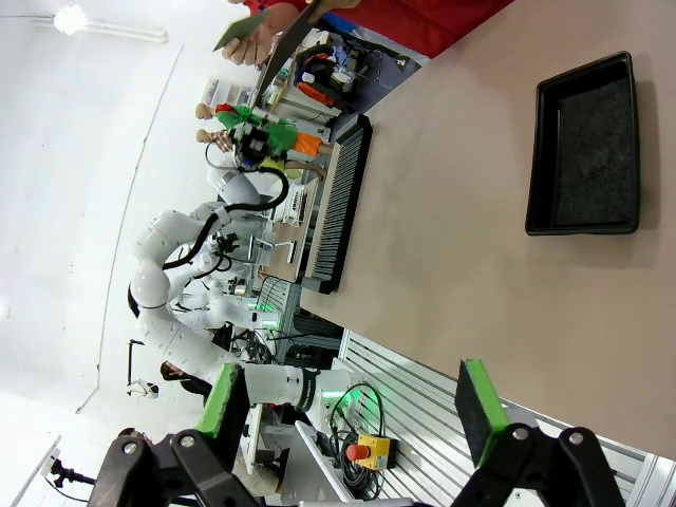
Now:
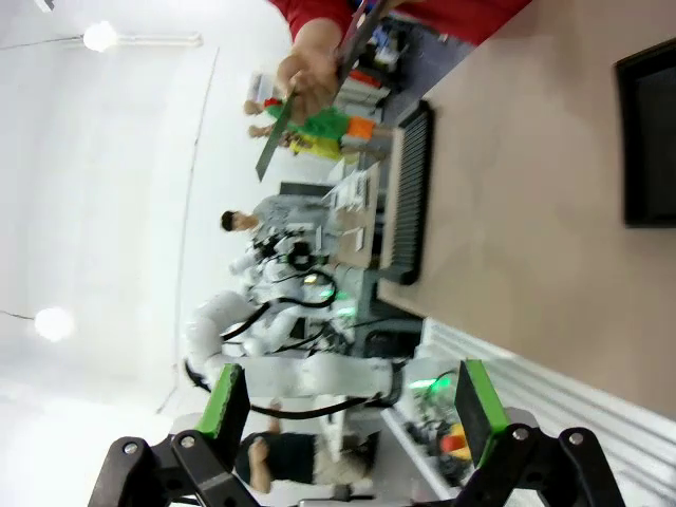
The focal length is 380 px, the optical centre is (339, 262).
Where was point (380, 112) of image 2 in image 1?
[329, 132]
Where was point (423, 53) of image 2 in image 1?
[379, 76]
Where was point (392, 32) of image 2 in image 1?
[352, 52]
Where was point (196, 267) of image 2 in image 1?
[129, 266]
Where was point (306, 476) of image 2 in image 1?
hidden
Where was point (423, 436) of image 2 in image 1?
[331, 447]
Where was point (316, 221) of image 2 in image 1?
[252, 232]
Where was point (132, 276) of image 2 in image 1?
[65, 267]
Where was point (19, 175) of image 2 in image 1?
out of view
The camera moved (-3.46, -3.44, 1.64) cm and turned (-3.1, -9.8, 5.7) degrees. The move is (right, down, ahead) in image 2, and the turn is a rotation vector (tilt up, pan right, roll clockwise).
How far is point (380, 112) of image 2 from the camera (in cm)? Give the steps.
Match in image 1: (329, 132)
Lens distortion: too large to triangulate
Depth: about 490.4 cm
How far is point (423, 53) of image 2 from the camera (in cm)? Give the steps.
Match in image 1: (379, 76)
Lens distortion: too large to triangulate
Depth: about 348.8 cm
